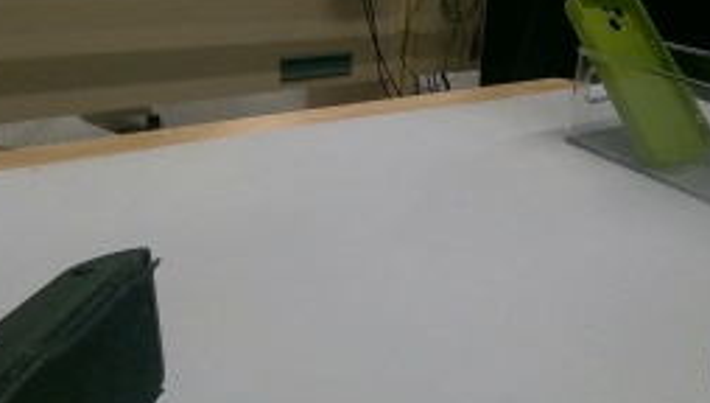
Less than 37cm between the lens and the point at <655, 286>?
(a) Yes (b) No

(a) Yes

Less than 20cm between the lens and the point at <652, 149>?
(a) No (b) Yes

(a) No

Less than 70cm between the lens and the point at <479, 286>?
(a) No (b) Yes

(b) Yes

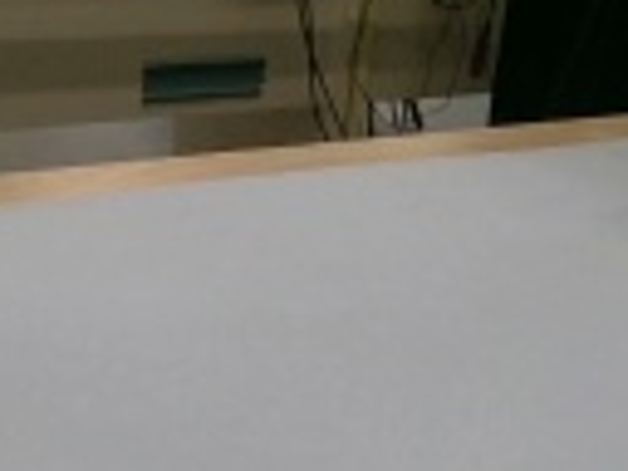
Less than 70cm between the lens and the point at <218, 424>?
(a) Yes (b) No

(a) Yes

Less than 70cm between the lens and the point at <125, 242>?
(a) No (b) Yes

(b) Yes

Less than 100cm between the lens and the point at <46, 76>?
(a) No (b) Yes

(a) No

